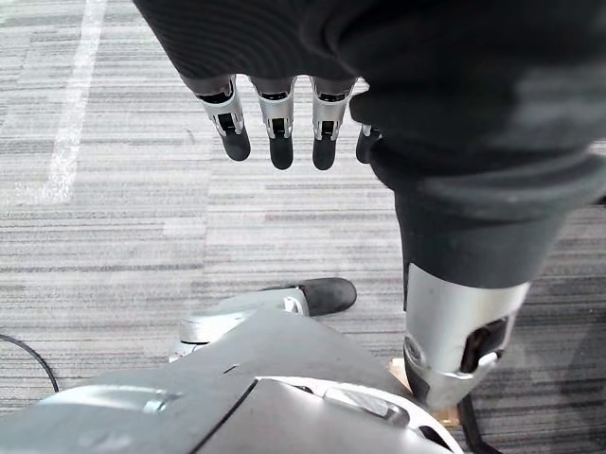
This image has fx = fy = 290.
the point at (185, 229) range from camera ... 577 mm
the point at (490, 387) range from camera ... 504 mm
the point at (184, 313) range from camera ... 536 mm
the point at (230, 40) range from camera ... 78 mm
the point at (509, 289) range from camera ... 68 mm
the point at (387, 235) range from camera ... 576 mm
